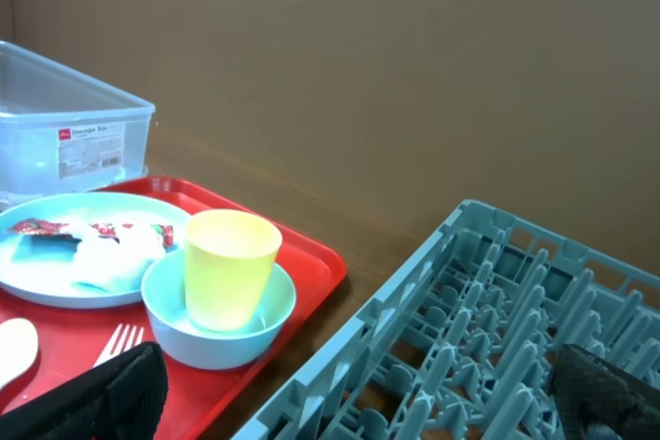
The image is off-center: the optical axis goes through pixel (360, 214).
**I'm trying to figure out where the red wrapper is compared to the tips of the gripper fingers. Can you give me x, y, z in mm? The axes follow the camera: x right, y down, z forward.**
-304, -23, 281

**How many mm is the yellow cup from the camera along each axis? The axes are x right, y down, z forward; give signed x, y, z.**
-105, 21, 341

